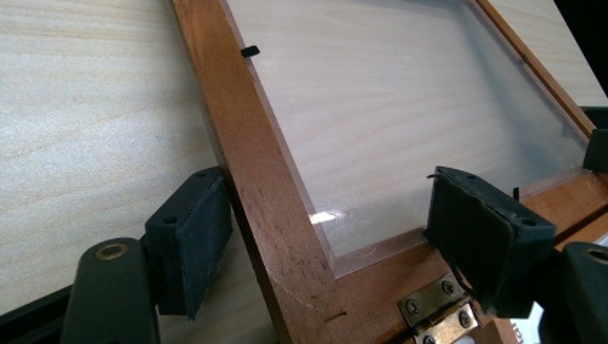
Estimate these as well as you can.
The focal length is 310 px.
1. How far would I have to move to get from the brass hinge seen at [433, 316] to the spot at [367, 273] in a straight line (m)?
0.022
